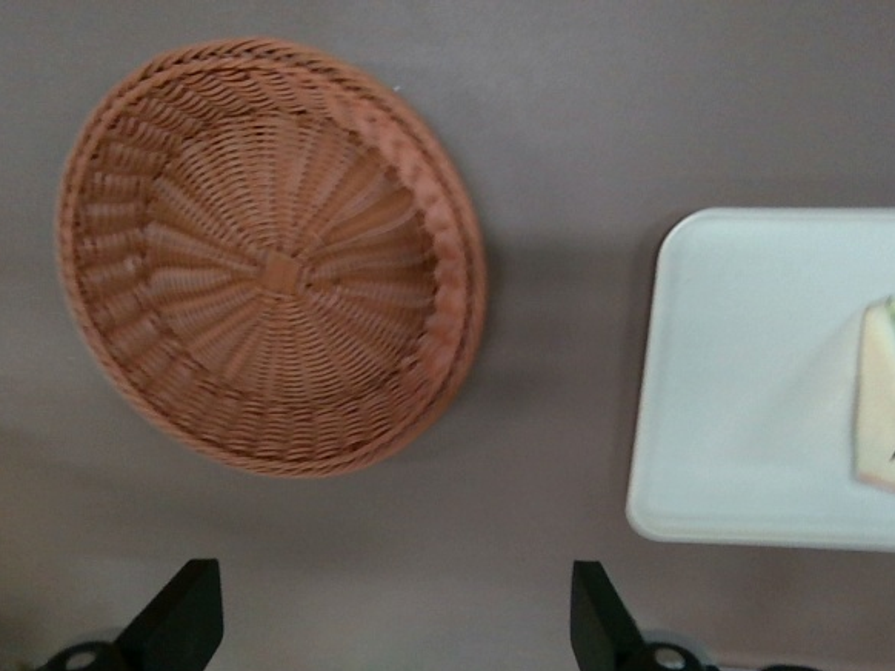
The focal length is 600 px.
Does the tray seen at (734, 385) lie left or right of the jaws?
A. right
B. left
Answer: A.
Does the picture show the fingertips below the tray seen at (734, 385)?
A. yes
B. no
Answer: A.
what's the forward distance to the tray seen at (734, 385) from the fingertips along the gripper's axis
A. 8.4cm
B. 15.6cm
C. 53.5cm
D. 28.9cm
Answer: D.
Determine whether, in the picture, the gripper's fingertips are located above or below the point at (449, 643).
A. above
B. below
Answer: A.
